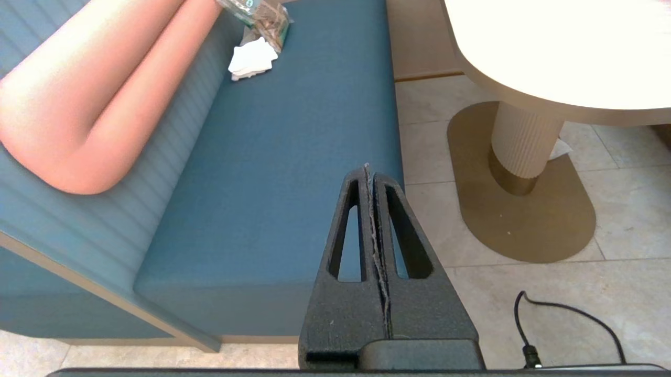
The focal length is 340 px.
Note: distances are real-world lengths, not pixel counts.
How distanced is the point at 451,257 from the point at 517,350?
0.912ft

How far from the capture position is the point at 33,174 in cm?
53.6

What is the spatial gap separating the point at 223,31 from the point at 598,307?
4.271 feet

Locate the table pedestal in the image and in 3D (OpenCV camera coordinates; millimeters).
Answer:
(522,142), at (522, -144, 953)

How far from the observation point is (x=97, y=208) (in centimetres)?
63.6

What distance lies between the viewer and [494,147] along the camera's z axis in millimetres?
1109

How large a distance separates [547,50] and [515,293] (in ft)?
2.348

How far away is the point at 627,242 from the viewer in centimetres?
93.7

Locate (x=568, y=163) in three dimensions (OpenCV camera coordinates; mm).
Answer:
(757, -99, 1106)

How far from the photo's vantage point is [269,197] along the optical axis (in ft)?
2.388

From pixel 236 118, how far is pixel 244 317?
51.2 cm

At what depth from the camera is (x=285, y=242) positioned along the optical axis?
2.142 feet

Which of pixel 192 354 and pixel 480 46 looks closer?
pixel 480 46

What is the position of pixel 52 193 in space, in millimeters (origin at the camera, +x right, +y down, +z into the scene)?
(-474, 0, 564)

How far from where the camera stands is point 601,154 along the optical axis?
3.645 ft

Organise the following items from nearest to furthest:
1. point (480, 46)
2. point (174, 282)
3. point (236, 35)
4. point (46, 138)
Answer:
1. point (480, 46)
2. point (46, 138)
3. point (174, 282)
4. point (236, 35)

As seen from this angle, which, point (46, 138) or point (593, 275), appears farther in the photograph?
point (593, 275)

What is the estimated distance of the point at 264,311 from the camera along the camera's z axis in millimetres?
737
